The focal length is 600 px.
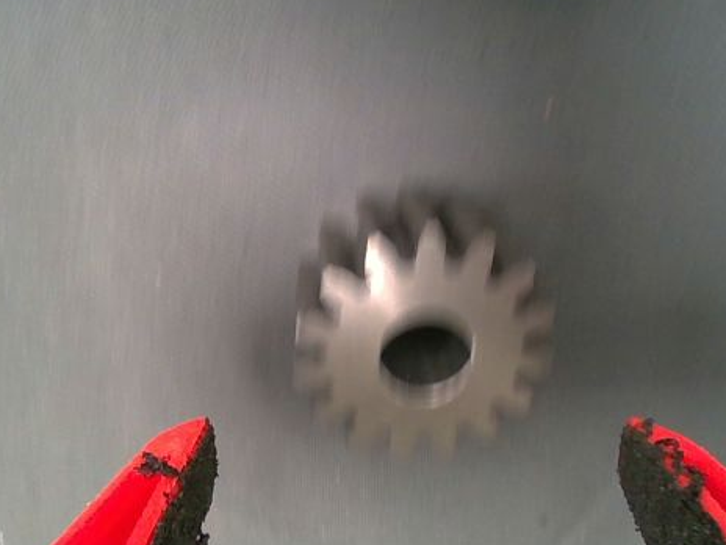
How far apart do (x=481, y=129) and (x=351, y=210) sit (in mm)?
27

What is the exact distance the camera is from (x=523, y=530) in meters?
0.149

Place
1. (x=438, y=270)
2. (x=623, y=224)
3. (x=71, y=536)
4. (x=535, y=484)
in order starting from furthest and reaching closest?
1. (x=535, y=484)
2. (x=623, y=224)
3. (x=438, y=270)
4. (x=71, y=536)

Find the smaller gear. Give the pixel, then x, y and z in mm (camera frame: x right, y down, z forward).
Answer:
(424, 342), at (11, 12, 107)

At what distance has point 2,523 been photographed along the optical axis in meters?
0.137

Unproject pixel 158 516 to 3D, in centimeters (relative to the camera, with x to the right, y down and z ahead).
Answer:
(-2.3, 2.8, 6.8)

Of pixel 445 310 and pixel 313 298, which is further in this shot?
pixel 313 298

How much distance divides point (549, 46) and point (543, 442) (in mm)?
86

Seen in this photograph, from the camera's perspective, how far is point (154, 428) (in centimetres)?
12.8

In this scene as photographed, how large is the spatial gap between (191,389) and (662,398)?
103 millimetres

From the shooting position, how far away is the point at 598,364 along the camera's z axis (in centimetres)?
12.8

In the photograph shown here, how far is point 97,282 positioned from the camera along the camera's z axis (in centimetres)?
11.2

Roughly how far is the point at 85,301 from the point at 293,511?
2.67 inches

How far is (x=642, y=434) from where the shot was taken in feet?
0.276

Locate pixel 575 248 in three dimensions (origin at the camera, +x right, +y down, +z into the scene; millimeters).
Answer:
(41, -5, 116)

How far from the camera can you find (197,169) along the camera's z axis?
0.104m

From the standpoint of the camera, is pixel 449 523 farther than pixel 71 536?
Yes

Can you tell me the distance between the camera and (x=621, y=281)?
0.392ft
